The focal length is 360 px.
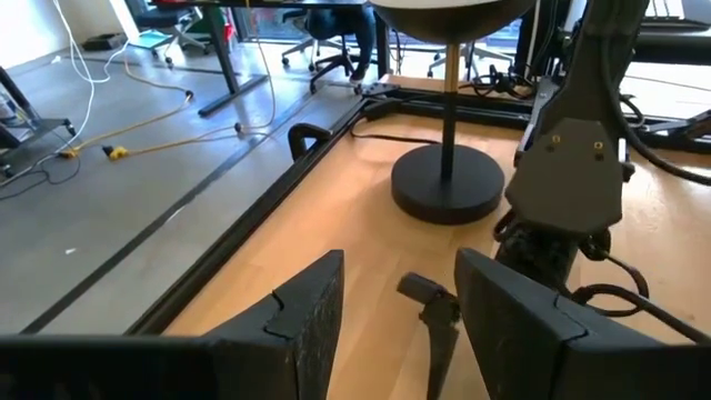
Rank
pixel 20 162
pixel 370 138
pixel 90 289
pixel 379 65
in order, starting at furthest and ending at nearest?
1. pixel 20 162
2. pixel 379 65
3. pixel 90 289
4. pixel 370 138

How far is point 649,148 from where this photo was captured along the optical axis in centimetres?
55.4

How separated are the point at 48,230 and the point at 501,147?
2.417 meters

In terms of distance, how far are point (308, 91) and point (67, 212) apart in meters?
1.926

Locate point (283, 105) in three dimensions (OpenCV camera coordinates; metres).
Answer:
(-0.611, -0.810, 2.950)

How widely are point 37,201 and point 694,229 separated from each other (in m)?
2.990

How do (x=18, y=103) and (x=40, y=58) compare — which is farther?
(x=40, y=58)

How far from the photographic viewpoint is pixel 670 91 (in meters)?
0.660

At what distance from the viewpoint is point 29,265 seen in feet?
5.871

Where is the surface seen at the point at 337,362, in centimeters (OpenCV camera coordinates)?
(-2.0, 15.2, 34.3)

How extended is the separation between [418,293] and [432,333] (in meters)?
0.035

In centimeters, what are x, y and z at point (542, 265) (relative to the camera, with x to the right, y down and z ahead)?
(13.3, 4.4, 25.9)

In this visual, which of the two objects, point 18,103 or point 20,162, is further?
point 18,103

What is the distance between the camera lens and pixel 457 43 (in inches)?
13.95

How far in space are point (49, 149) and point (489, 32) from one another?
346.8cm

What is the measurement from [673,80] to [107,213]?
8.202ft

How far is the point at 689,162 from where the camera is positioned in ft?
1.705

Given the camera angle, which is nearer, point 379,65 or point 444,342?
point 444,342

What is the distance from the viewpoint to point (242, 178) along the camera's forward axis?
7.213 ft

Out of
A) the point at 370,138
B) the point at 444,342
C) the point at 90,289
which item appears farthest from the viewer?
the point at 90,289

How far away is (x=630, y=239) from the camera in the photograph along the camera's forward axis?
1.391 feet

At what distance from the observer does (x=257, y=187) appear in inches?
83.05

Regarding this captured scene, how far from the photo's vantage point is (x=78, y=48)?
4.414 m
